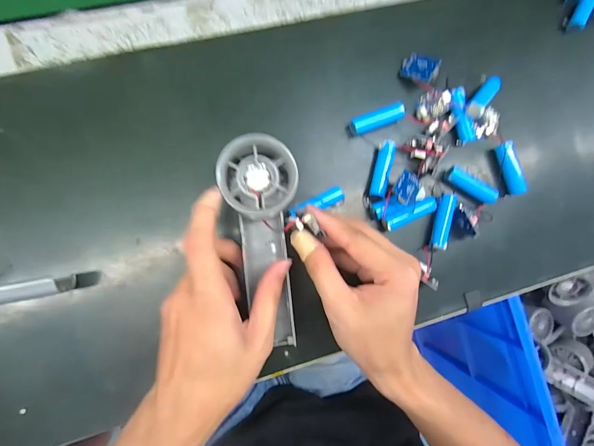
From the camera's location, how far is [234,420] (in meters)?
0.385

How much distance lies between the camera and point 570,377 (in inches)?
17.94

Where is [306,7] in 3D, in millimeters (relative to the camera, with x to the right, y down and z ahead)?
(9, -203, 292)

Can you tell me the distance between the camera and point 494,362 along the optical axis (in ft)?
1.598

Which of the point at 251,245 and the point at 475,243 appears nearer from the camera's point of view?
the point at 251,245

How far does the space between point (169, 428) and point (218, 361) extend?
53 millimetres

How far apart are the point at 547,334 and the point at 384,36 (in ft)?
1.708

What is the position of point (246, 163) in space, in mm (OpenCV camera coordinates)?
(-37, -44, 231)

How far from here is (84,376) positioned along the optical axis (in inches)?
10.22

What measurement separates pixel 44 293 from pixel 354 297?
0.222 metres

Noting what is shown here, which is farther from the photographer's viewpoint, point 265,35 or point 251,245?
point 265,35

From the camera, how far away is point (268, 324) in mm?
219

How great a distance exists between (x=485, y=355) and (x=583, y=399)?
0.128 meters

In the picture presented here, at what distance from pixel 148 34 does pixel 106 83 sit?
0.057 metres

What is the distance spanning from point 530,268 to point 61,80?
451mm

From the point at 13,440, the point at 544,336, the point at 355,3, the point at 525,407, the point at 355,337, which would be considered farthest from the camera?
the point at 544,336

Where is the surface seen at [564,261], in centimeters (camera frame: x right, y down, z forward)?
(26.0, 3.7, 30.1)

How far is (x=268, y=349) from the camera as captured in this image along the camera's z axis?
218 mm

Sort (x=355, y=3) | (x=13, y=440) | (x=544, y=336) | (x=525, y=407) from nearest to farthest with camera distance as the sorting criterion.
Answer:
(x=13, y=440) → (x=355, y=3) → (x=525, y=407) → (x=544, y=336)

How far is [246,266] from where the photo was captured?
0.791 ft

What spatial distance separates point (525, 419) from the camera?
1.474 feet

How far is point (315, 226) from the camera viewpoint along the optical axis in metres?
0.223

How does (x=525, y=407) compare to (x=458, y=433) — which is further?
(x=525, y=407)
